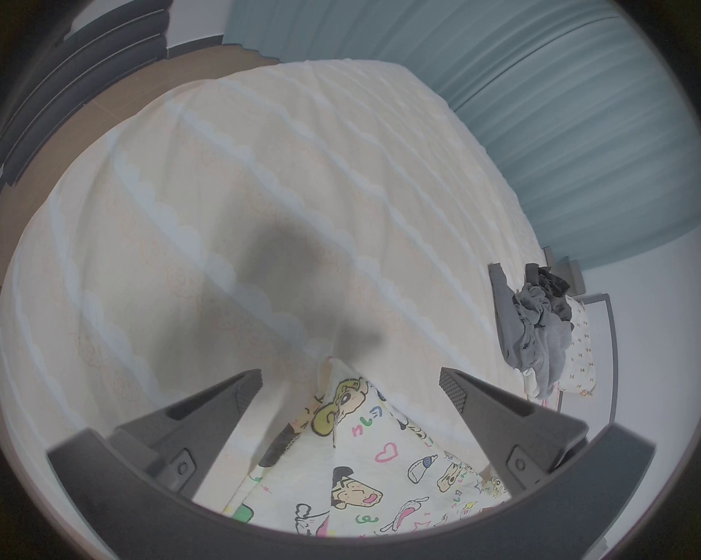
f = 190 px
Q: Report the depth value at point (516, 356). (Unit: cm)
A: approximately 24.3 cm
Q: Work out how far point (323, 333) is from point (516, 356). (Unit: cm)
A: approximately 33.7 cm
Q: Which is the more faraway one, point (418, 300) or point (282, 267)?
A: point (418, 300)
Q: From the camera's point of view, which is nearer: point (375, 118) or point (481, 142)?
A: point (375, 118)
Q: point (323, 333) further from lens than point (393, 225)
A: nope
Q: Point (375, 118) is how far from point (481, 142)? (Unit: cm)
A: approximately 107.4 cm
